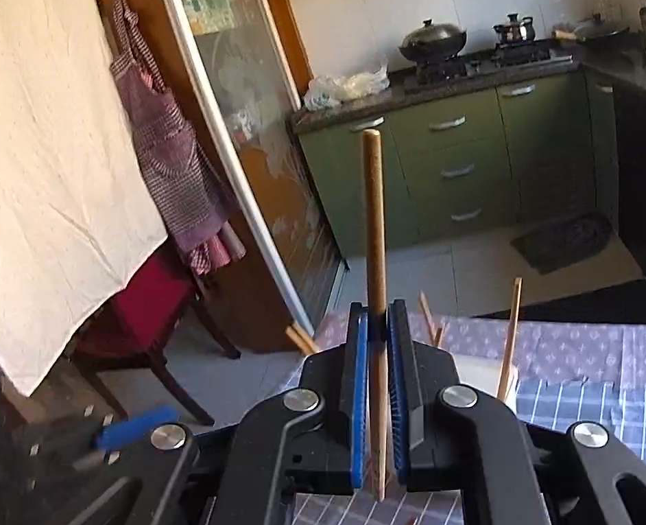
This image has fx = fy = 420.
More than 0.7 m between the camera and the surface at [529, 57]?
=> yes
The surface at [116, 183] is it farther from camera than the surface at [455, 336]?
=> yes
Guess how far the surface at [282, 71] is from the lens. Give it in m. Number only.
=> 1.8
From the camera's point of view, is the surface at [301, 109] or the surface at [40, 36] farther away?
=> surface at [301, 109]
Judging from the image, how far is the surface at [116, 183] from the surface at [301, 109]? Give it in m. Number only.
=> 1.0
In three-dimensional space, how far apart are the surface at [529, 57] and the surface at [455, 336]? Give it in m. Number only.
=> 1.5
